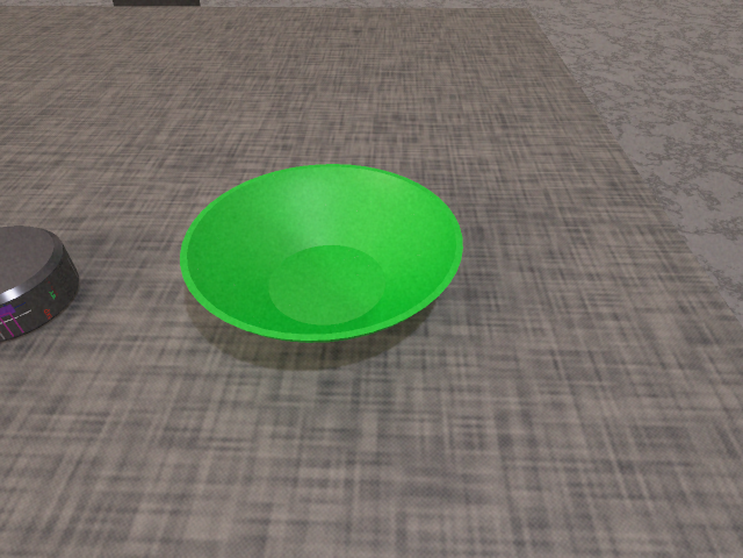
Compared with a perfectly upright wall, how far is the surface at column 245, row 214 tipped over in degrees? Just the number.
45

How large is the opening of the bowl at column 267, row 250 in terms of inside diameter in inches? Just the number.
7

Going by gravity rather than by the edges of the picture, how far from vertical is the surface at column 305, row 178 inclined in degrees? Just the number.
37

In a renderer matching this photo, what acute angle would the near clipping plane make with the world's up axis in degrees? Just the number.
43

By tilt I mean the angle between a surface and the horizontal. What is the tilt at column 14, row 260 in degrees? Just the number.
0

